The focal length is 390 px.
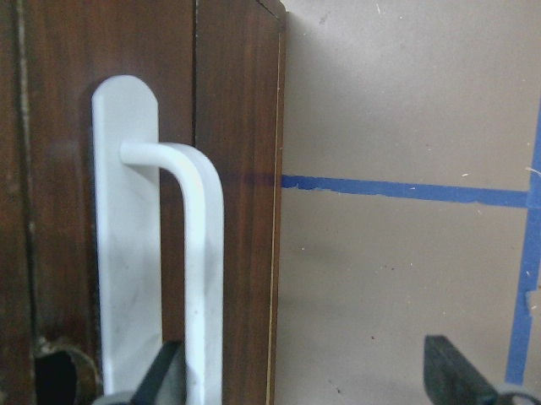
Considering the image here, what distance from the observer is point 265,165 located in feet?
0.84

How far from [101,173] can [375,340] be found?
224mm

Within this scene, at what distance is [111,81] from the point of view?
12.3 cm

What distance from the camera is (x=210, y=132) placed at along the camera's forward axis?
18.7cm

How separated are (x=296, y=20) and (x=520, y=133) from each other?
159mm

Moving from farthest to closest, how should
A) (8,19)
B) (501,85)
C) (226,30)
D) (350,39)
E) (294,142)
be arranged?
1. (294,142)
2. (350,39)
3. (501,85)
4. (226,30)
5. (8,19)

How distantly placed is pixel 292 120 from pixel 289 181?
44mm

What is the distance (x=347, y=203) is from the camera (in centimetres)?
27.0

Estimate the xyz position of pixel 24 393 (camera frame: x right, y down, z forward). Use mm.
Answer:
(-70, 54, 108)

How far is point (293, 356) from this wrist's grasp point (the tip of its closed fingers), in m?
0.15

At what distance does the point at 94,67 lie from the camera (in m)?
0.12

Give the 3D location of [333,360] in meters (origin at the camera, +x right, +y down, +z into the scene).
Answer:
(0.043, 0.119, 0.288)

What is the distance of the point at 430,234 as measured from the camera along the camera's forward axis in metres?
0.25

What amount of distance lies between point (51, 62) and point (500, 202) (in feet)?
0.78

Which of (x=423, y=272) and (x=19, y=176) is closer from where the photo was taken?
(x=19, y=176)

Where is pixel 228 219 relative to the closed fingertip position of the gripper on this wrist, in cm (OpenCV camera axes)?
(-3.7, -4.9, 5.4)

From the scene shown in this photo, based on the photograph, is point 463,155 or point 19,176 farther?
point 463,155

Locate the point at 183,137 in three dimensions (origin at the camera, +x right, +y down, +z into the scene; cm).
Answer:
(-3.9, -2.7, 16.8)

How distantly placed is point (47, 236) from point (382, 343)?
232mm

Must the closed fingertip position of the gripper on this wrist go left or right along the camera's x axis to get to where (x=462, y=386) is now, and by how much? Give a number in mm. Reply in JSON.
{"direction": "right", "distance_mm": 44}

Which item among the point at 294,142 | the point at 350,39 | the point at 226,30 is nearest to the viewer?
the point at 226,30

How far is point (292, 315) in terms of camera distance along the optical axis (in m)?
0.30

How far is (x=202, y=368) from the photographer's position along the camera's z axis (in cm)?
12.8

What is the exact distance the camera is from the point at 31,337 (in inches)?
4.26

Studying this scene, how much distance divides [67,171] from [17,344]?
4.9cm

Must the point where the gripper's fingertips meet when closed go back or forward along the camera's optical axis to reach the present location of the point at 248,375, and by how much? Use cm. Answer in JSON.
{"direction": "forward", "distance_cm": 10.1}

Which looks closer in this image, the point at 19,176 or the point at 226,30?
the point at 19,176
